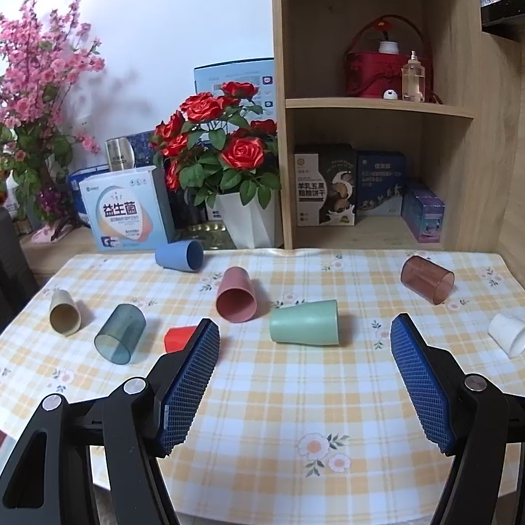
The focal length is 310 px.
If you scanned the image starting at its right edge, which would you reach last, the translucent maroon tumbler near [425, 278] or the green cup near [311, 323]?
The green cup

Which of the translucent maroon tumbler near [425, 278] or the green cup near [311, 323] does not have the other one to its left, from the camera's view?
The green cup

